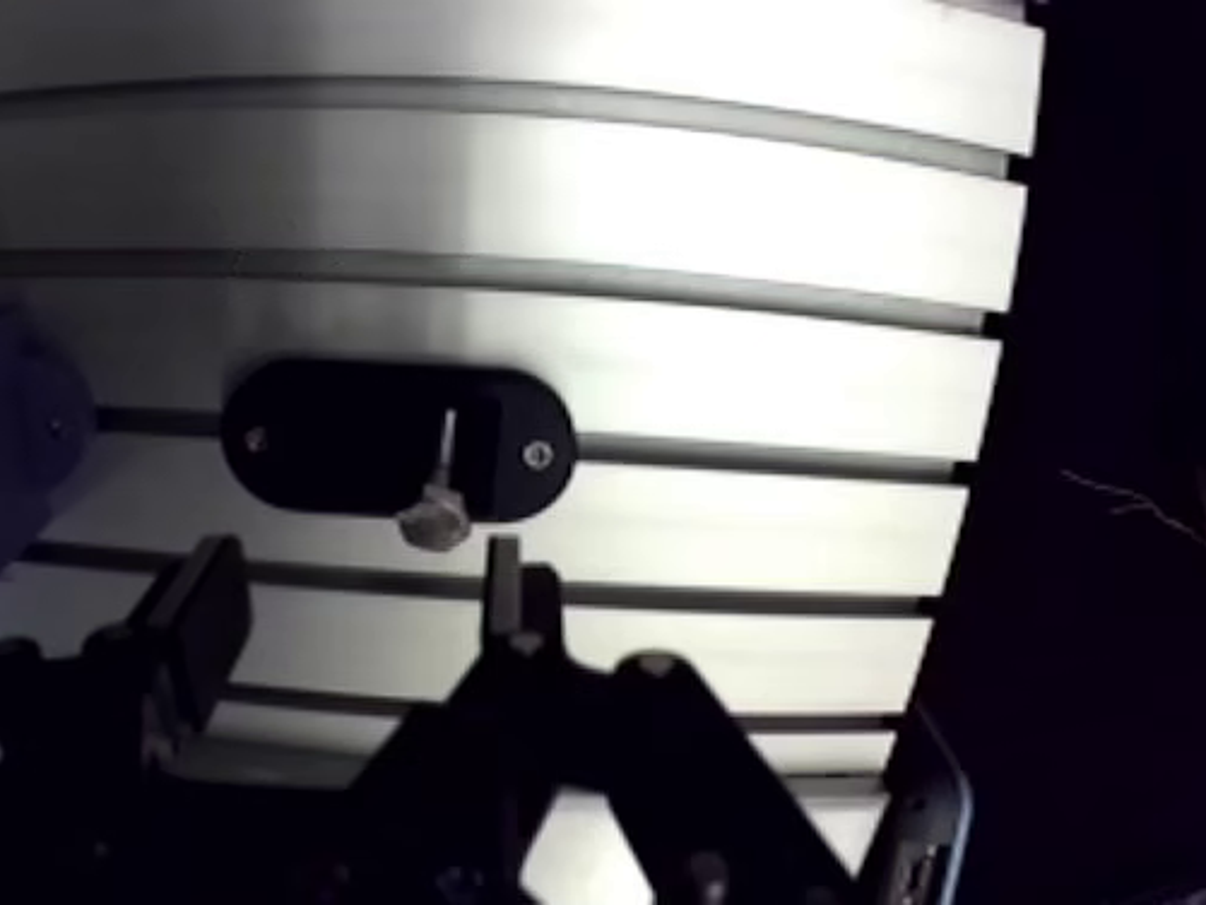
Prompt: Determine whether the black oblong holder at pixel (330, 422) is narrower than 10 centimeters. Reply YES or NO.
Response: YES.

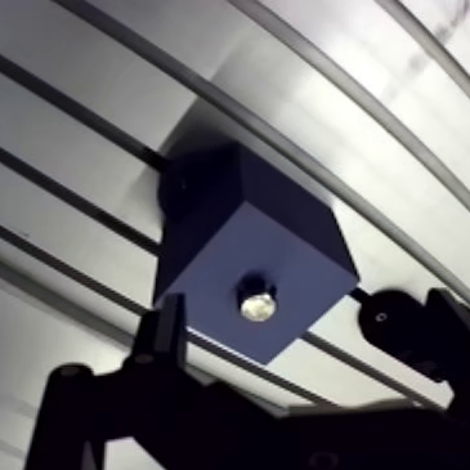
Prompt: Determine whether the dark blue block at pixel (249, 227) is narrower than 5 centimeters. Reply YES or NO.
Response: NO.

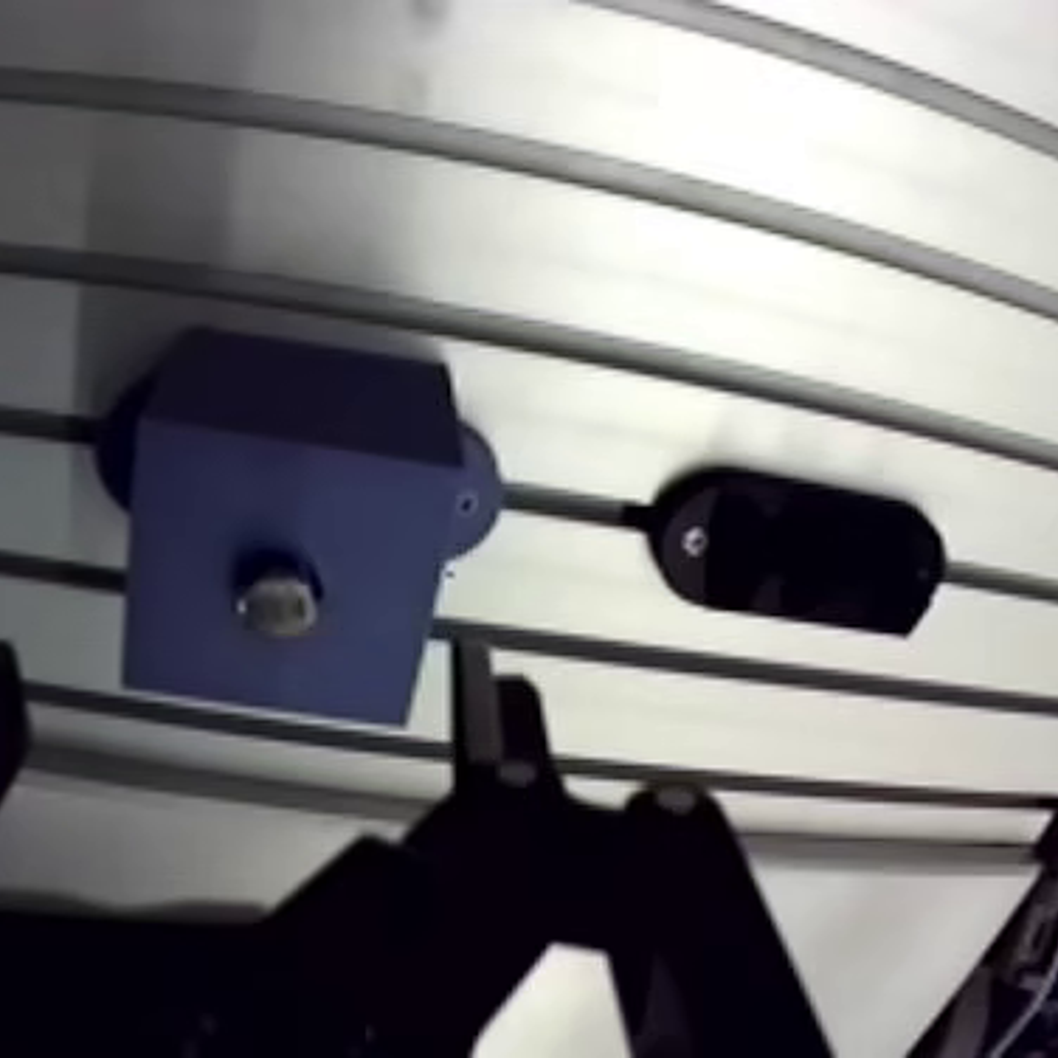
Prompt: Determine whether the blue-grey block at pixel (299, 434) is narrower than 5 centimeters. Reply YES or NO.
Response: NO.

